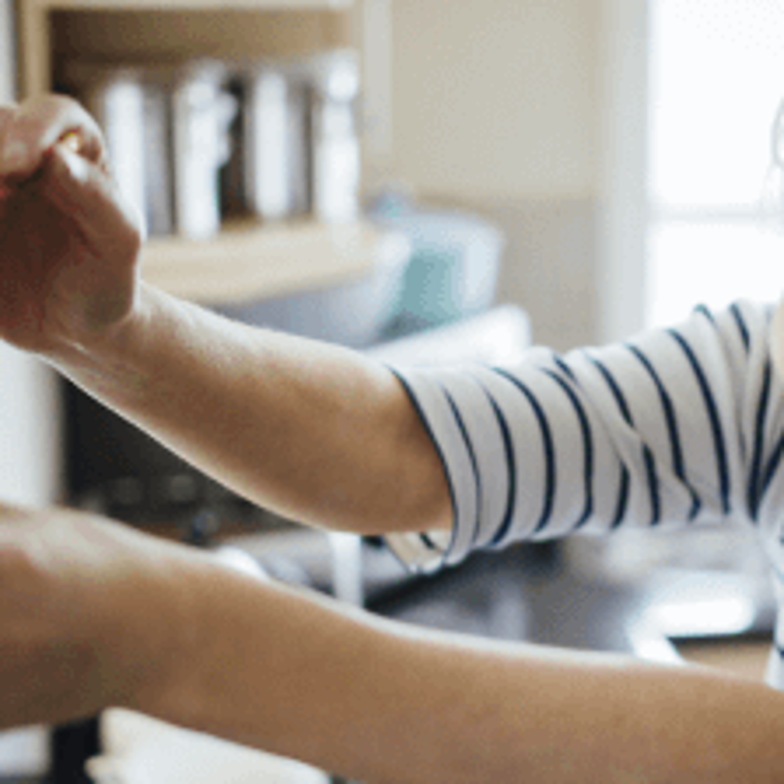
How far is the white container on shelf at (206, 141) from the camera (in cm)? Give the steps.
Edges: (202, 63), (201, 240)
Real span ≈ 29.8 cm
Span in the image = √((202 − 201)² + (240 − 63)²) = 177 px
Focal length ≈ 1610 px
Depth = focal length × real span / span in the image = 1610 × 29.8 / 177 = 271.1 cm
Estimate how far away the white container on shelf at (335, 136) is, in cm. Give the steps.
Edges: (335, 51), (335, 222)
Real span ≈ 30.8 cm
Span in the image = 222 − 51 = 171 px
Depth = focal length × real span / span in the image = 1610 × 30.8 / 171 = 290.0 cm
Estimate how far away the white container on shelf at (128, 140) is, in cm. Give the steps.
Edges: (88, 64), (165, 235)
Real span ≈ 31.3 cm
Span in the image = √((165 − 88)² + (235 − 64)²) = 188 px
Depth = focal length × real span / span in the image = 1610 × 31.3 / 188 = 268.0 cm
